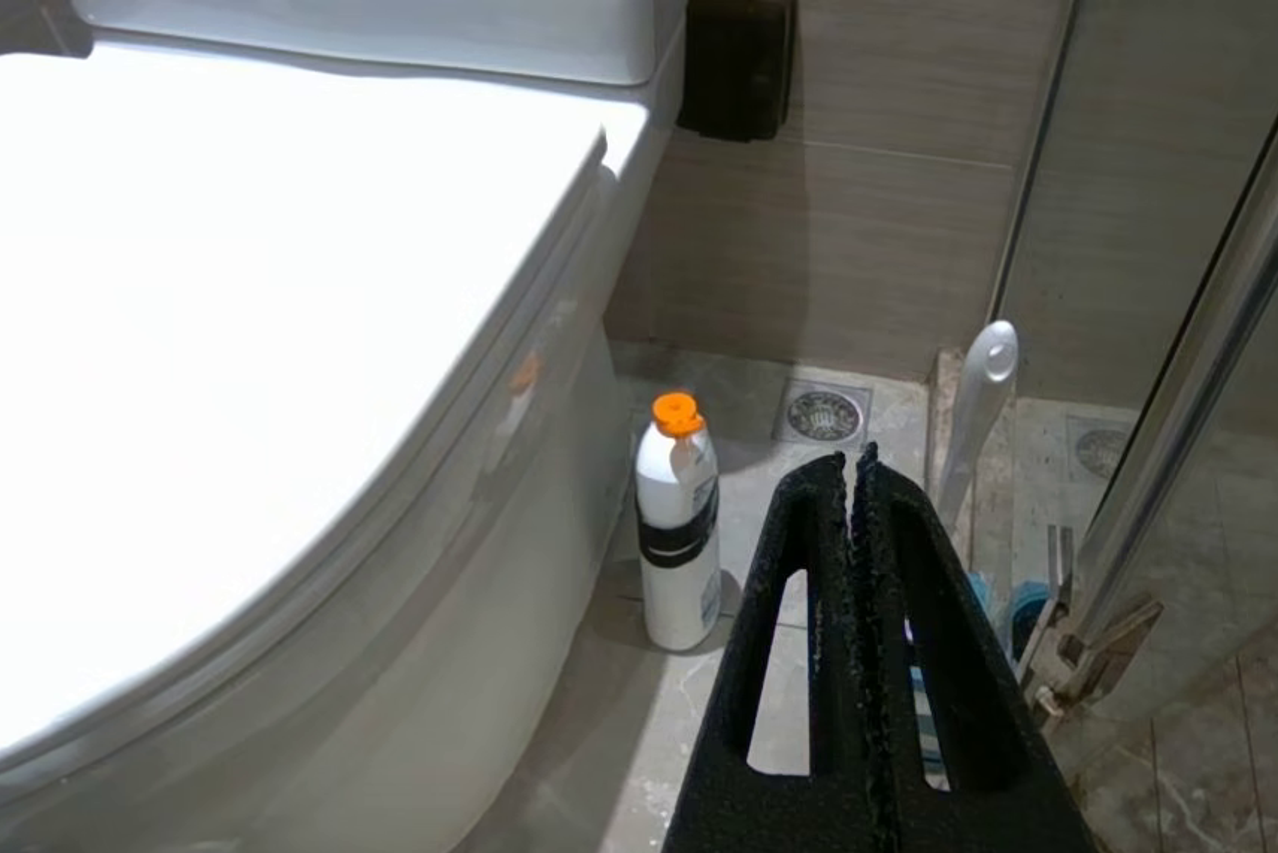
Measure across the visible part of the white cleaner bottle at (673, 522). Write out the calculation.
Physical size ≈ 5.8 cm
Opposite edges: (637, 523), (717, 521)
Size in the image = √((717 − 637)² + (523 − 521)²) = 80 px
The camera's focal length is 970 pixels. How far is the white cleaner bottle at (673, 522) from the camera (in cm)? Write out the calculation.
Distance from the camera = focal length × physical size ÷ size in the image = 970 × 5.8 ÷ 80 = 70.3 cm
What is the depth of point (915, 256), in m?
0.93
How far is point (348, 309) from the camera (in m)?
0.43
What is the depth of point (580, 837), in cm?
71.2
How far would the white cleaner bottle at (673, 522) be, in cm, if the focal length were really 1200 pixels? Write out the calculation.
Distance from the camera = focal length × physical size ÷ size in the image = 1200 × 5.8 ÷ 80 = 87.0 cm
